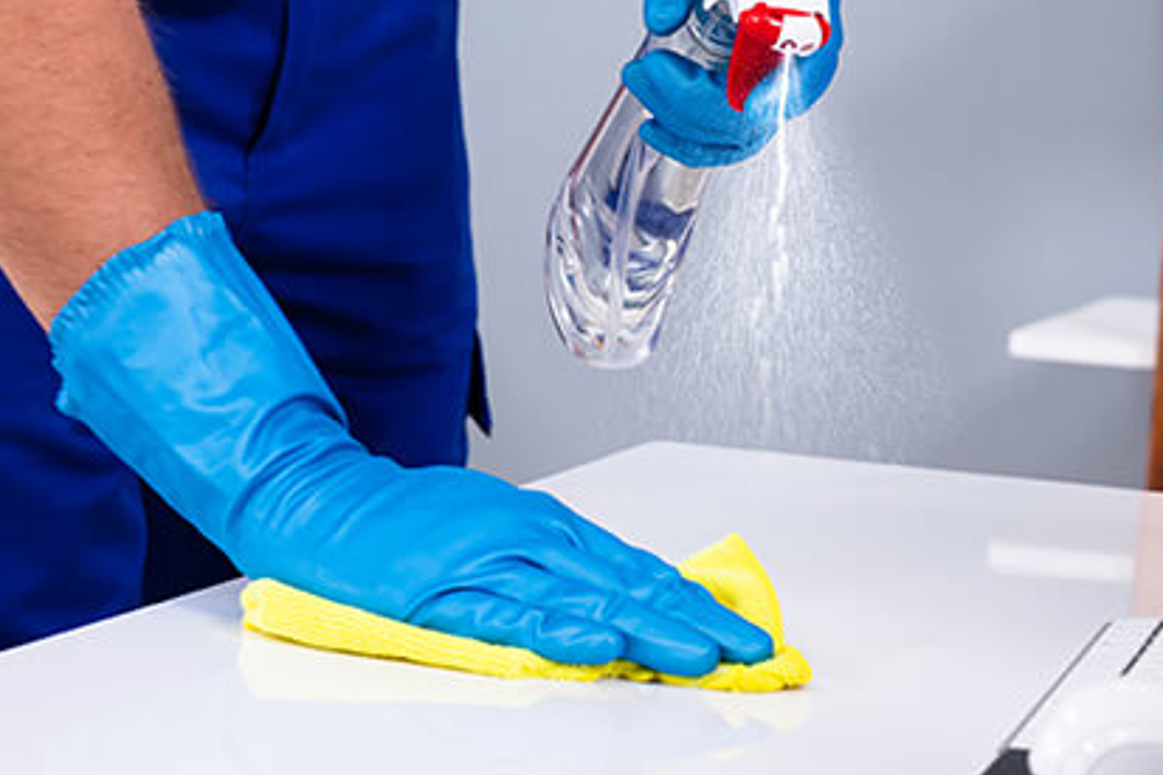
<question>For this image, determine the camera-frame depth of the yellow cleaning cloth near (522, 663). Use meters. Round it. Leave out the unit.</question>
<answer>1.5</answer>
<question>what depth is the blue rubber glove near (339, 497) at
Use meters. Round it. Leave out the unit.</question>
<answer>1.6</answer>
